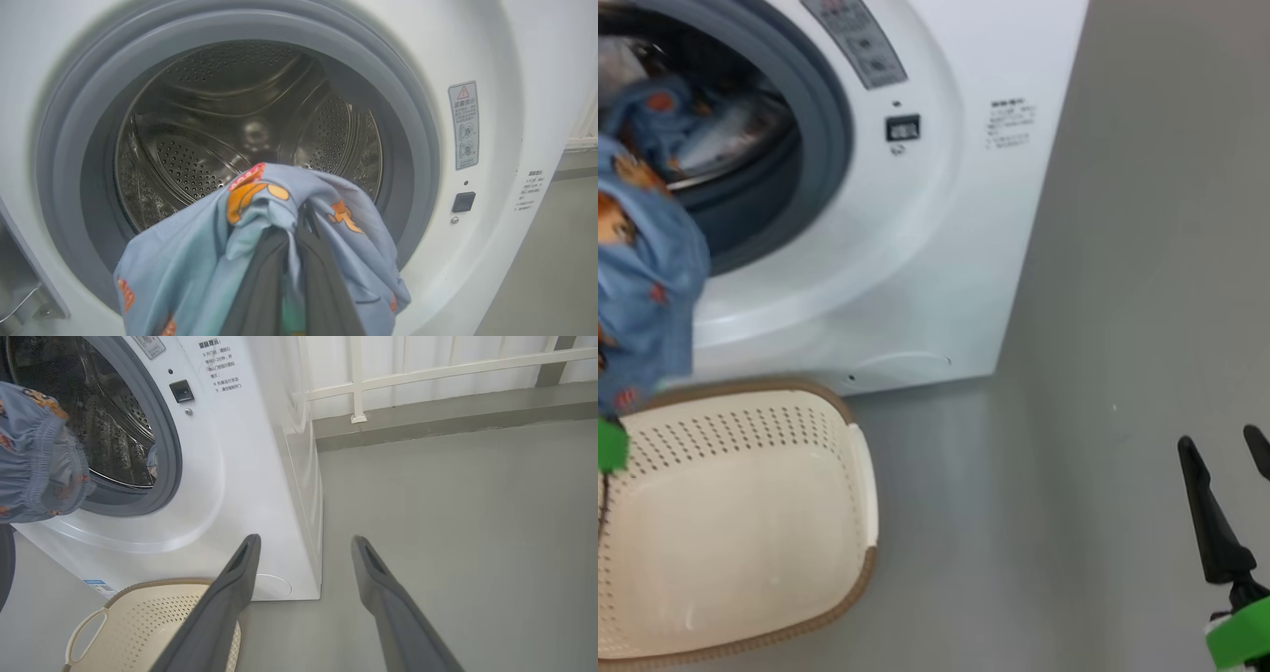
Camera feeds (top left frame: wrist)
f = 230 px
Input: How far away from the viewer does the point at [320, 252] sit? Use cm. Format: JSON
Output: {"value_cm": 7.1}
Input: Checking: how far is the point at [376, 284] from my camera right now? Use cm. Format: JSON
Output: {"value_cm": 9.3}
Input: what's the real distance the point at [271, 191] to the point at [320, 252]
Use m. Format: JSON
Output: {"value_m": 0.027}
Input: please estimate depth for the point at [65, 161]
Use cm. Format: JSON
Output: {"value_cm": 13.5}
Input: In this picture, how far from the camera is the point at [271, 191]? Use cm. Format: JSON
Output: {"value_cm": 8.3}
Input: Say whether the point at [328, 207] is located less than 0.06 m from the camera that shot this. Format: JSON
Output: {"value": false}
